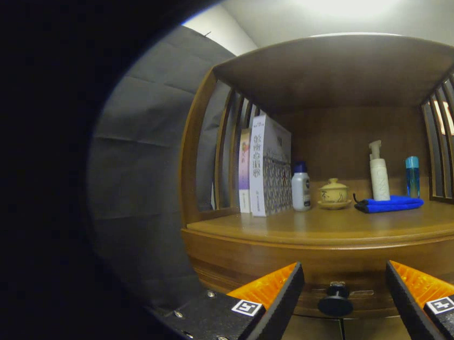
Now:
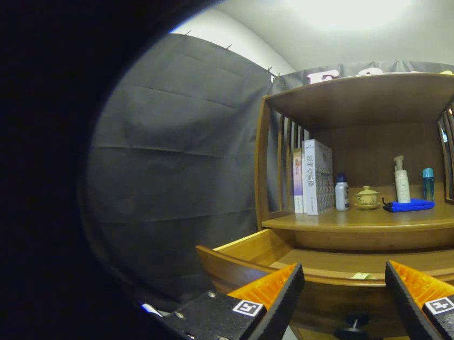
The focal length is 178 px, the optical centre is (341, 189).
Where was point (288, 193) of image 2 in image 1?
[232, 186]
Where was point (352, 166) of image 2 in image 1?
[316, 154]
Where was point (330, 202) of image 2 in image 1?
[286, 199]
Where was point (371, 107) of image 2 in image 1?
[343, 80]
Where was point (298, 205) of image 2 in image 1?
[244, 202]
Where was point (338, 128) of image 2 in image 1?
[302, 109]
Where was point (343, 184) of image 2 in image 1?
[302, 176]
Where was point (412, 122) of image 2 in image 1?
[391, 104]
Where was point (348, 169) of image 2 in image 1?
[311, 158]
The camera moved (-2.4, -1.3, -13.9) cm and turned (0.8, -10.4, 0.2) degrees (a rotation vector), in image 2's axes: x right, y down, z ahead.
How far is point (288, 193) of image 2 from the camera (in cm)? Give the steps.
Match in image 1: (232, 186)
Lens distortion: too large to triangulate
Depth by eye ≈ 53.5 cm
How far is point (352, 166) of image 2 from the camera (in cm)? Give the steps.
Match in image 1: (316, 154)
Lens distortion: too large to triangulate
Depth by eye ≈ 69.6 cm
